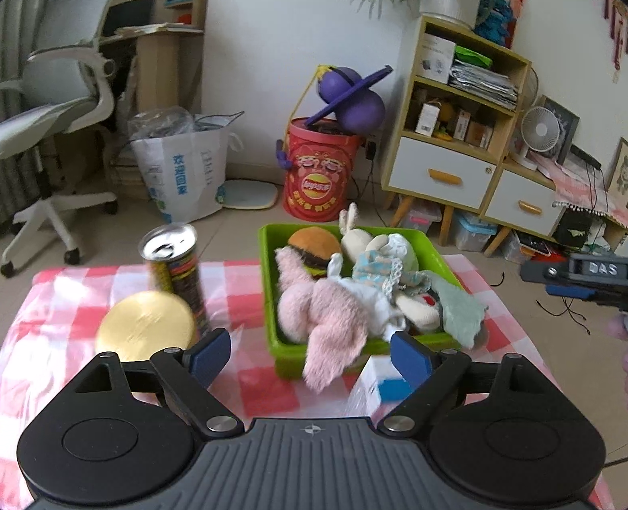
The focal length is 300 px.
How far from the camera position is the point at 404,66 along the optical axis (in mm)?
816

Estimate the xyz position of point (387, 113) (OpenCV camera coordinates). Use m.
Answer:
(0.275, -0.530, 1.013)

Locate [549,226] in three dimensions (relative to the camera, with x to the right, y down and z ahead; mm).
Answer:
(963, -126, 948)

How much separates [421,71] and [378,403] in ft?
3.000

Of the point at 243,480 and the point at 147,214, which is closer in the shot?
the point at 243,480

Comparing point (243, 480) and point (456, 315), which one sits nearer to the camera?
point (243, 480)

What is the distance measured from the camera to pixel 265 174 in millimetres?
1284

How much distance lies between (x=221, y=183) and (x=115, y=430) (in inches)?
44.25

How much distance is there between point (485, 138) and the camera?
2.981ft

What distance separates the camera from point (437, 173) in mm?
911

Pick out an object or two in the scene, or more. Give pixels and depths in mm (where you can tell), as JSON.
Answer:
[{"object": "yellow round lid", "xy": [146, 324], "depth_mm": 197}, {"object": "light blue lace dress", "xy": [377, 272]}]

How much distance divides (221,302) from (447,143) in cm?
85.5

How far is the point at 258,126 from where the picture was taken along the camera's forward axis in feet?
3.801

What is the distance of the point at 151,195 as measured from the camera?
96.6cm

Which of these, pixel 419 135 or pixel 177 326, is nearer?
pixel 177 326

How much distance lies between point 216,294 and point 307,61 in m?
0.993

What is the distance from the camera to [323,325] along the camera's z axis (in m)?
0.253

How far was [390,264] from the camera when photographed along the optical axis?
316 millimetres
